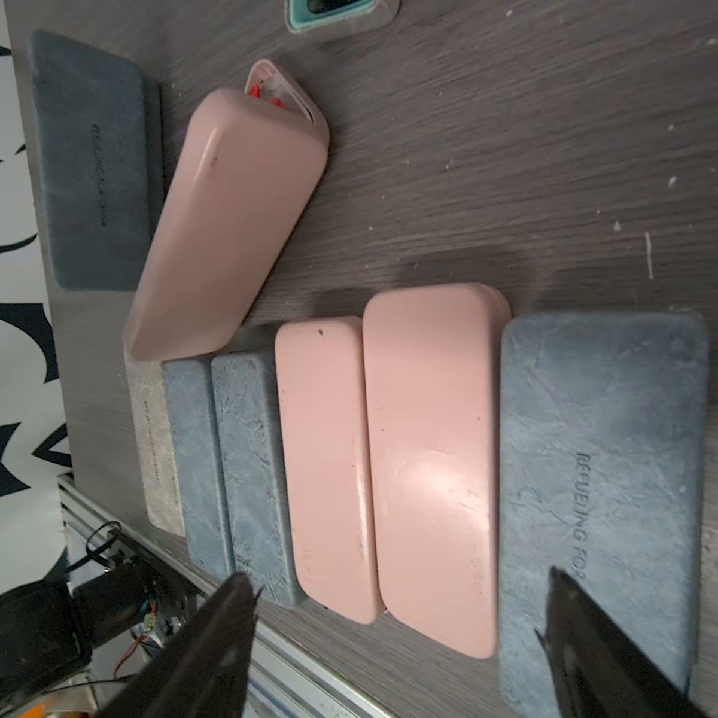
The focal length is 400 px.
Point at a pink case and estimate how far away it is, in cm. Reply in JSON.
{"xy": [434, 330], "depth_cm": 17.7}
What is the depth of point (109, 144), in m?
0.29
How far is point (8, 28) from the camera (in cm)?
53.3
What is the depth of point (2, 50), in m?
0.54
